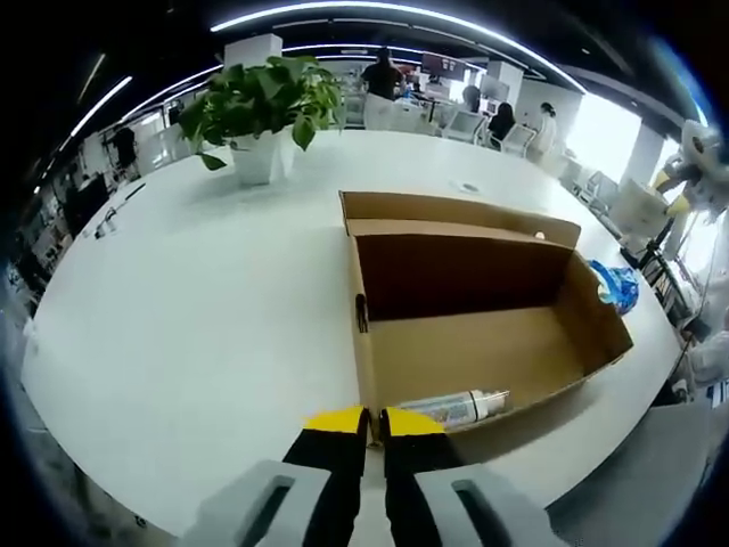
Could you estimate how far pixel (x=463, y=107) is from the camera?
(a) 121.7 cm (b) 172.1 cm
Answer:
b
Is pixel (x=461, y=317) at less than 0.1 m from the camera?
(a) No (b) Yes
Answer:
a
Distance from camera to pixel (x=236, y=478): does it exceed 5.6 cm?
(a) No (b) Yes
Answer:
b
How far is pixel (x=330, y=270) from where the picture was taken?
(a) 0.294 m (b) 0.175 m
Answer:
a
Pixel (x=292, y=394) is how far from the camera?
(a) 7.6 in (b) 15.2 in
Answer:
a
